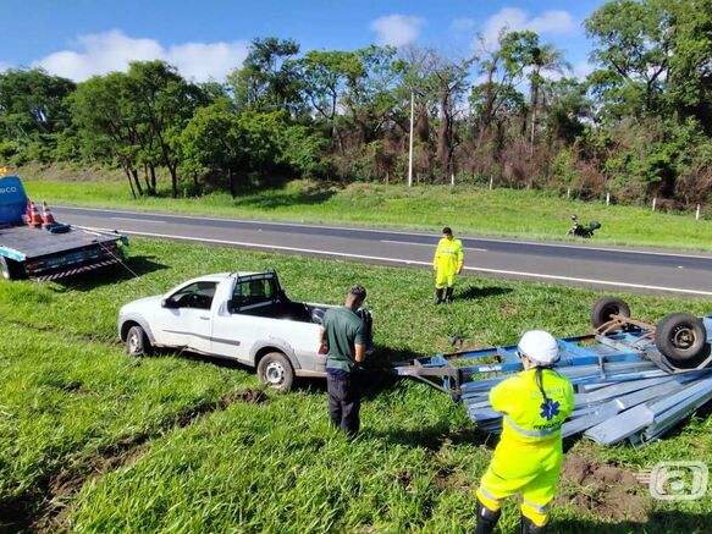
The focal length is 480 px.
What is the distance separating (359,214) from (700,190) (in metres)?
22.9

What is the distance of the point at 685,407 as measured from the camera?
17.1ft

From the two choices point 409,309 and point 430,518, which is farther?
point 409,309

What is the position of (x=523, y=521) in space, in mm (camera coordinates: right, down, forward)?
(1261, 1909, 3531)

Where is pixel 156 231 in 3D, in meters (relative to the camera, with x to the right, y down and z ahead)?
(-8.75, -1.56, 21.50)

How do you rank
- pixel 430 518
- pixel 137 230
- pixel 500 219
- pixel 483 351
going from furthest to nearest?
pixel 500 219, pixel 137 230, pixel 483 351, pixel 430 518

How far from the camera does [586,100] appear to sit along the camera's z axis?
1462 inches

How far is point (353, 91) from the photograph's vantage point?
45838mm

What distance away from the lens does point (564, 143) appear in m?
36.8

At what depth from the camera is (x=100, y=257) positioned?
41.2 ft

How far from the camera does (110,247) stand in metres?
12.8

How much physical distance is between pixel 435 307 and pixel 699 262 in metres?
10.7

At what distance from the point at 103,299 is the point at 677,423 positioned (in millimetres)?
10798

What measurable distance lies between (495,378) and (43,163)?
67.4 m

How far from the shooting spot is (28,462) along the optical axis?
428 cm

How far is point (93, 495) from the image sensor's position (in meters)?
3.86

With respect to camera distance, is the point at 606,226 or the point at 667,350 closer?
the point at 667,350

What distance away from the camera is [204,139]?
3434cm

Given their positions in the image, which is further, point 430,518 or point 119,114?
point 119,114

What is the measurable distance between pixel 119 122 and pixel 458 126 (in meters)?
27.5

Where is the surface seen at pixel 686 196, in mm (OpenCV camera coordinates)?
(22411, -4791, 31281)

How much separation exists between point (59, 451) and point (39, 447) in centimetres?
16

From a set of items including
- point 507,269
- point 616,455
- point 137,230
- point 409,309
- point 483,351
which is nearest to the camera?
point 616,455
